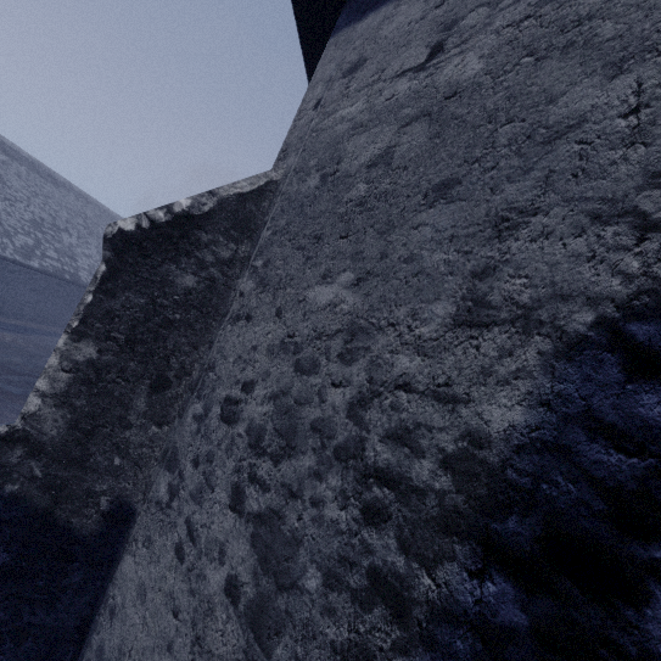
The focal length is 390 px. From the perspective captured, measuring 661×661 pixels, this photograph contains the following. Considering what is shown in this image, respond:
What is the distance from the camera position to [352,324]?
2153 millimetres

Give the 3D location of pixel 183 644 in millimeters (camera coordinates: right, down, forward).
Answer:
(-821, 1745, 2198)

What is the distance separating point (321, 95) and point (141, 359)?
2.79 m

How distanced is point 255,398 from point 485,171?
1857mm

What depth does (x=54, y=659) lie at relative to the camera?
3005mm

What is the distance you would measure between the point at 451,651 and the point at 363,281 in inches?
63.8

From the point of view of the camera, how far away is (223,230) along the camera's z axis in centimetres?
332

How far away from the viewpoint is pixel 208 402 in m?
2.93

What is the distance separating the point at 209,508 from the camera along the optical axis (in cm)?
246

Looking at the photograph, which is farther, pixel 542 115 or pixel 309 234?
pixel 309 234

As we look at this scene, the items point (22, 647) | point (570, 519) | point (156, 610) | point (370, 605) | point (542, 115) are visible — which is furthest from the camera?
point (22, 647)

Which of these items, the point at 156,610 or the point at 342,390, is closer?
the point at 342,390

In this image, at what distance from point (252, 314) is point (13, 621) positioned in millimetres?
2944

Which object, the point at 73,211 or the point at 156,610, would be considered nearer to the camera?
the point at 156,610

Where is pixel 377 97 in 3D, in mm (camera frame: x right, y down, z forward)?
(344, -1688, 2786)

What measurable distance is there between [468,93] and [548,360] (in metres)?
1.62

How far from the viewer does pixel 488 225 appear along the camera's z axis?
1766mm

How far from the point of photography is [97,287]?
3119mm

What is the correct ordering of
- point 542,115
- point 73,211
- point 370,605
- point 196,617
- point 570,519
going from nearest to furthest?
1. point 570,519
2. point 370,605
3. point 542,115
4. point 196,617
5. point 73,211

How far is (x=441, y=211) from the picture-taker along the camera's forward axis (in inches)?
78.5

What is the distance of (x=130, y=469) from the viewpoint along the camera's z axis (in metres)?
3.14

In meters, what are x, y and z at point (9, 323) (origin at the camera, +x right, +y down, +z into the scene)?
(-15.50, -0.38, 18.48)

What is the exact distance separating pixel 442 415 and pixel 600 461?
0.54 m
